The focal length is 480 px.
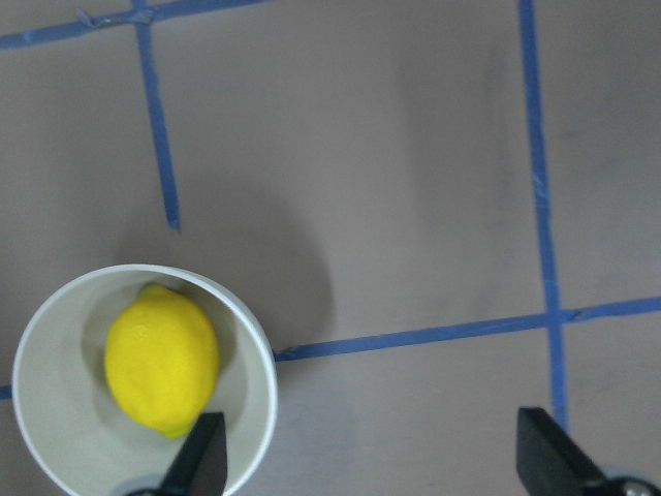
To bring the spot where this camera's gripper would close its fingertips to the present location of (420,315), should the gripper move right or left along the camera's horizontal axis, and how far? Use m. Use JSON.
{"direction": "right", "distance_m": 0.048}

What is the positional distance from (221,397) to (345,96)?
21.6 centimetres

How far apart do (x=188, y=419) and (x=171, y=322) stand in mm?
62

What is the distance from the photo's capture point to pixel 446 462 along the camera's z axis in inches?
13.29

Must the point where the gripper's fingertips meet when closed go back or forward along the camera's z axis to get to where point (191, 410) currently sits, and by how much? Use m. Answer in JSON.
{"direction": "forward", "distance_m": 0.130}

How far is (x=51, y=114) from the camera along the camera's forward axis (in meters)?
0.32

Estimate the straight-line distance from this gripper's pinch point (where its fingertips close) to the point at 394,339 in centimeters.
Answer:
17.1

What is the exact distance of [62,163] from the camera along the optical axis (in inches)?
12.77

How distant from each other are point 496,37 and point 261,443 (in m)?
0.28

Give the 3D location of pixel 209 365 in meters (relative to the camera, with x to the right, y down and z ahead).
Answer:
(-0.075, 0.072, 0.293)

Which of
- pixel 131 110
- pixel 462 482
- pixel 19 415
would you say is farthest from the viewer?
pixel 462 482

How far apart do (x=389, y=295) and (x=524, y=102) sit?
0.15 m

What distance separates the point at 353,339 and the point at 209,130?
0.558 ft

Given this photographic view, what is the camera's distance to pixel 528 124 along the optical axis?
1.004 ft

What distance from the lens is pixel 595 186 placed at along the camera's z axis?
30.9 centimetres

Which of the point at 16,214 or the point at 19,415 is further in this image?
the point at 16,214

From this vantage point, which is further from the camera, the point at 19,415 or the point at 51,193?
the point at 51,193

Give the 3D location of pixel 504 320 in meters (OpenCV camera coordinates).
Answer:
(0.115, 0.049, 0.323)

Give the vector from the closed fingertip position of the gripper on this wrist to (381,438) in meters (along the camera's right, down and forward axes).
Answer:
(0.023, 0.076, 0.177)

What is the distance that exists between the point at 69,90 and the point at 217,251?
0.14 m

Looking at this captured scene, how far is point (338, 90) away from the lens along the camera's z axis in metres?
0.31

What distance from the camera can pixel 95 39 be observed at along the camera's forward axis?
31.2cm

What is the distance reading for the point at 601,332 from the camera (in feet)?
1.05

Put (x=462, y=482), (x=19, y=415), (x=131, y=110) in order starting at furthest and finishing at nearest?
(x=462, y=482) > (x=131, y=110) > (x=19, y=415)

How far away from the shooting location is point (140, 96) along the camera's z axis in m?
0.32

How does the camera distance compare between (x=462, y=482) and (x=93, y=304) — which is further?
(x=462, y=482)

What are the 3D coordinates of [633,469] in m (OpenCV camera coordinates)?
(0.210, 0.154, 0.332)
